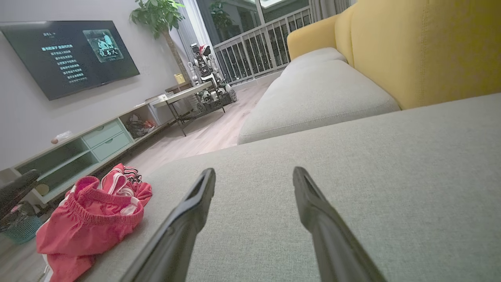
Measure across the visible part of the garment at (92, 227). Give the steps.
Real size ≈ 12.3 cm
Endpoints: (65, 195), (110, 248)
Size in pixels = √((110 - 65)² + (248 - 195)²) = 70 px
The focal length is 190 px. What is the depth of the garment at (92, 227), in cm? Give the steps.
Distance = focal length × real size / size in pixels = 190 × 12.3 / 70 = 33.4 cm
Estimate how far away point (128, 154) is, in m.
2.55
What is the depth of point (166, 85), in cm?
338.5
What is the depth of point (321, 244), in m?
0.07
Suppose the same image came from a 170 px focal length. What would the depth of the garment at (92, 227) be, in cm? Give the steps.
Distance = focal length × real size / size in pixels = 170 × 12.3 / 70 = 29.9 cm
